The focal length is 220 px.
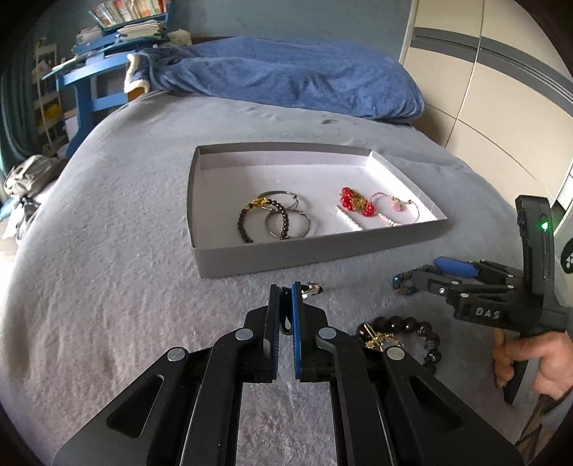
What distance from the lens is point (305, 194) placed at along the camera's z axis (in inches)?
10.61

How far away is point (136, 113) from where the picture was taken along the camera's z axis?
0.415 m

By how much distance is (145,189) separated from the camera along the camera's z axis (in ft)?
0.760

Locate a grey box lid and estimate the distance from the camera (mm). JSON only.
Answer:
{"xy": [287, 258], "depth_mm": 174}

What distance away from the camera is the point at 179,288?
15.4 centimetres

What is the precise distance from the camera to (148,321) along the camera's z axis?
12.9 cm

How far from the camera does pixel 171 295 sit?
0.148m

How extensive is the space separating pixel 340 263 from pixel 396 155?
444 mm

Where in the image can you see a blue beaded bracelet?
(401, 285)

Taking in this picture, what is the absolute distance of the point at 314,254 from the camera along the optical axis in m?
0.180

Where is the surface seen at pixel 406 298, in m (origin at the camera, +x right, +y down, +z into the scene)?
(0.111, 0.057, 0.178)

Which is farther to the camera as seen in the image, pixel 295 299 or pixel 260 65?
pixel 260 65

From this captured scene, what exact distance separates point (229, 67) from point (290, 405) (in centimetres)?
101.5

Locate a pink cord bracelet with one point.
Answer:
(396,208)

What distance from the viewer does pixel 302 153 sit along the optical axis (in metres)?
0.317

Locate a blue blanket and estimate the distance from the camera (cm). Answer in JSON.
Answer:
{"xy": [287, 79], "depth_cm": 73.7}

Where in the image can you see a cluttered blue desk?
(82,79)

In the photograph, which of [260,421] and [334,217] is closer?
[260,421]

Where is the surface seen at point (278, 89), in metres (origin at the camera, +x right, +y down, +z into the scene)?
(-0.035, -0.597, 0.749)

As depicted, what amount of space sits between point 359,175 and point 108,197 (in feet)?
1.206

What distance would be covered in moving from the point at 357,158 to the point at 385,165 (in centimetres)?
5.1

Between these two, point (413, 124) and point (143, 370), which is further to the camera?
point (413, 124)

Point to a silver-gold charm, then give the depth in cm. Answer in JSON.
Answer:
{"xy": [312, 289], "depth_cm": 16.6}
